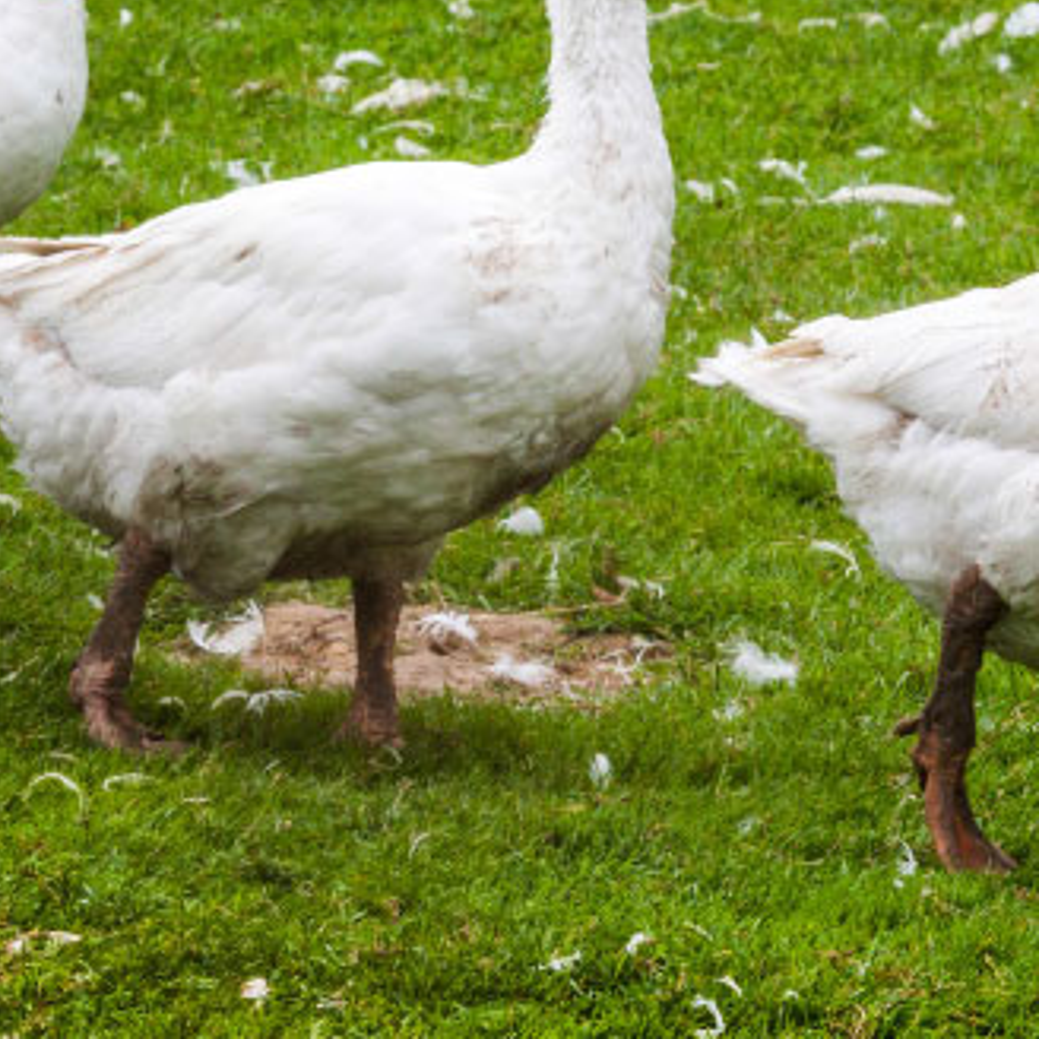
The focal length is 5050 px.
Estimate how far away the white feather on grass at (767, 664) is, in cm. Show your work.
Edges: (727, 653), (795, 683)
True size ≈ 20.3 cm
Size in the image = √((795 − 727)² + (683 − 653)²) = 74 px
Distance = focal length × true size / size in the image = 5050 × 20.3 / 74 = 1385.3 cm
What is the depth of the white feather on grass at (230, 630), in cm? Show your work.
Edges: (188, 641), (264, 619)
True size ≈ 22.6 cm
Size in the image = √((264 − 188)² + (641 − 619)²) = 79 px
Distance = focal length × true size / size in the image = 5050 × 22.6 / 79 = 1444.7 cm
